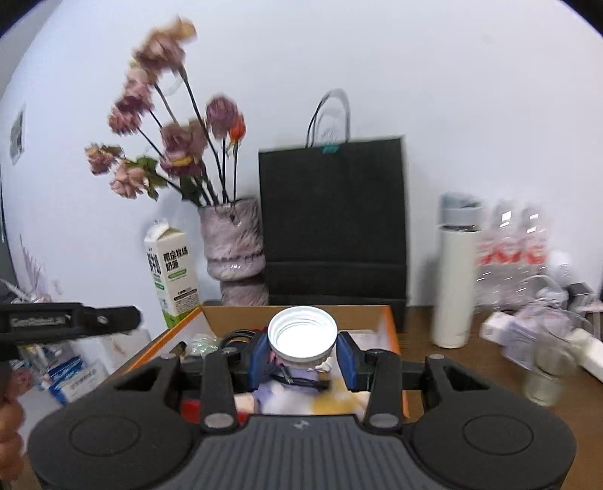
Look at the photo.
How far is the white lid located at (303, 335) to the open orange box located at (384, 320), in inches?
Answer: 11.0
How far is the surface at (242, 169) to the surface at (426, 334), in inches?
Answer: 19.1
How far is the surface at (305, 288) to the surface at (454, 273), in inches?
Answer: 10.0
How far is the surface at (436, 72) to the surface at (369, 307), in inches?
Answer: 17.9
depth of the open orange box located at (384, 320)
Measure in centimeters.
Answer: 38.6
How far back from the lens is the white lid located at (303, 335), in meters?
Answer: 0.134
